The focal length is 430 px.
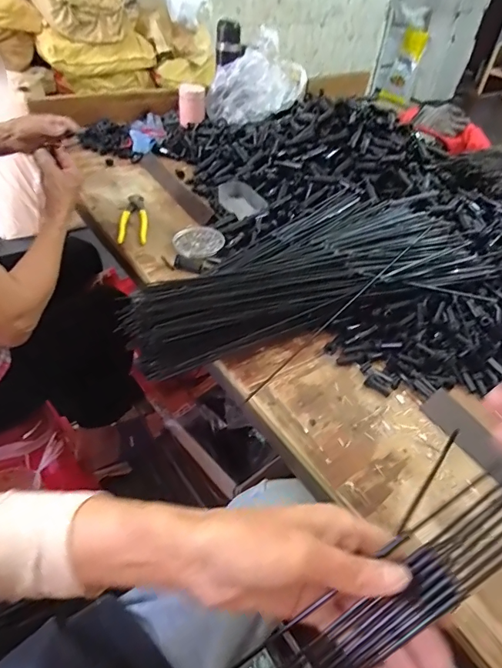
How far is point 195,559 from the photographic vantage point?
9.54 inches

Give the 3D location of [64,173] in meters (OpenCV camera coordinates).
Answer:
(-0.332, -0.286, 0.797)

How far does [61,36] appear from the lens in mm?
1782

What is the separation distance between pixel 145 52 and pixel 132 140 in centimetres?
118.2

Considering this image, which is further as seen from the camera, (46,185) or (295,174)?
(295,174)

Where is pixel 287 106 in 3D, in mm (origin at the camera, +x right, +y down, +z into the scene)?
(94, -567, 1102)

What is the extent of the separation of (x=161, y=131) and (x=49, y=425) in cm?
75.2

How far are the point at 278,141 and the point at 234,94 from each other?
0.248m

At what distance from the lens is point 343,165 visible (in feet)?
2.938

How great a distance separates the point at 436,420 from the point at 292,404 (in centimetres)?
18.7

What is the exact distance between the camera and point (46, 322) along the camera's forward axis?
3.274ft

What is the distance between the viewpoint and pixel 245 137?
39.91 inches

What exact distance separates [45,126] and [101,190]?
0.140 meters

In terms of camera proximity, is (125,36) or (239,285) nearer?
(239,285)

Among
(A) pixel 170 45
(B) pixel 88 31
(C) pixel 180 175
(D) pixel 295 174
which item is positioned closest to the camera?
(D) pixel 295 174

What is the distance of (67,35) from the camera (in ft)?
5.846

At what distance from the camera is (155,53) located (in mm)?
1958

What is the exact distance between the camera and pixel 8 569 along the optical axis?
0.314 metres

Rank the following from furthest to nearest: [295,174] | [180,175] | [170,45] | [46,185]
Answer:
[170,45] → [180,175] → [295,174] → [46,185]

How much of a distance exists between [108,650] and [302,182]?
80.7 cm

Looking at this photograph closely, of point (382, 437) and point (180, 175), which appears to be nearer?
point (382, 437)

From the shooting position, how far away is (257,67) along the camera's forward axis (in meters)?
1.062

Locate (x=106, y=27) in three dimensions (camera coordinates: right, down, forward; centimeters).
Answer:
(-57.9, -123.5, 182.2)
